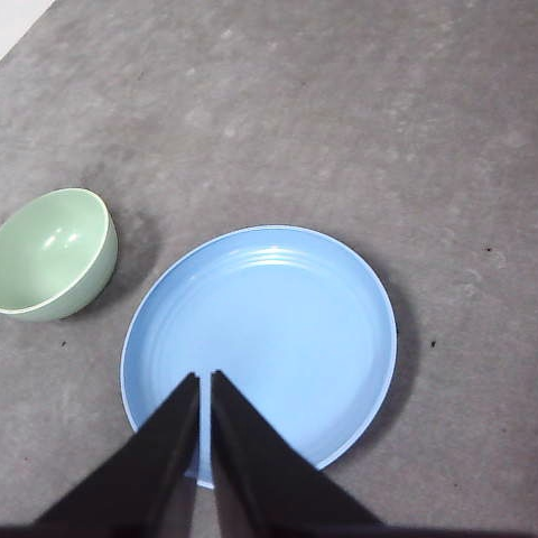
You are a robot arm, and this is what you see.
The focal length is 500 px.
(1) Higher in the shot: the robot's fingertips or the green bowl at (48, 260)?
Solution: The green bowl at (48, 260).
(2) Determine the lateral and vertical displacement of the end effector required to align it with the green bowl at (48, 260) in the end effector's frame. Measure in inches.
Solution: Left 6.3 inches, down 4.4 inches.
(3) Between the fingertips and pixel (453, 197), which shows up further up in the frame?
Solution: Pixel (453, 197).
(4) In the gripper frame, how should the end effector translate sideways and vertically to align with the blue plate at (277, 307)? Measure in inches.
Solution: Right 2.2 inches, down 3.8 inches.
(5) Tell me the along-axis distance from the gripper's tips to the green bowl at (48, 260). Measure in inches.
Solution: 15.3 inches.
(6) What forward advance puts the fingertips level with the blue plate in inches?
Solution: 9.6 inches.
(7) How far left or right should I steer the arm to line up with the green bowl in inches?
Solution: Left 6.3 inches.
